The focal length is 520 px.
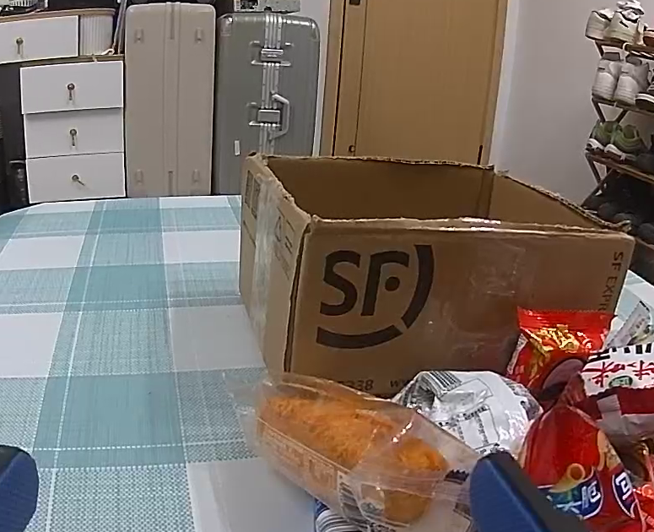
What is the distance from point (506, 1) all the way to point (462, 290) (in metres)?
2.918

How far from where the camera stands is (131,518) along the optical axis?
19.8 centimetres

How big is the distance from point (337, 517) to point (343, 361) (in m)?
0.092

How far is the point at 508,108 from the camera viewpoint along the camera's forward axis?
2.748 meters

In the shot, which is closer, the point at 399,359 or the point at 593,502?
the point at 593,502

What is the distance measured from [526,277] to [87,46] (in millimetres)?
1734

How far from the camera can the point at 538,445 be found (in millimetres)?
163

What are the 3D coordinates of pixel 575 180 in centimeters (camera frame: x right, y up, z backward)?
(121.5, 42.4, -229.4)

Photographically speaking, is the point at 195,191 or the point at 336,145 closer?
the point at 195,191

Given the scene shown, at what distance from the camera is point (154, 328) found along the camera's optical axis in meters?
0.345

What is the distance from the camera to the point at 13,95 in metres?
1.676

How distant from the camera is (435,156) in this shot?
8.945 ft

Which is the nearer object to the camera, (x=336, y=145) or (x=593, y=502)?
(x=593, y=502)

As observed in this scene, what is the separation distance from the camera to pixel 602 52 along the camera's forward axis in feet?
5.772

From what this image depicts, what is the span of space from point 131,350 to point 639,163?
189.1 cm

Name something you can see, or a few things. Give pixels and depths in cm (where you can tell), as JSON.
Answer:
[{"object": "clear bread pack", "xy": [352, 457]}, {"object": "open cardboard SF box", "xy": [436, 278], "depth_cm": 25.2}, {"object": "checked table", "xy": [98, 363], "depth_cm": 29.7}]

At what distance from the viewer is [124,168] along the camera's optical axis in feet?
5.704

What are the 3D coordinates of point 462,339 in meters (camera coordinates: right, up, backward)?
(0.074, -0.039, -0.273)
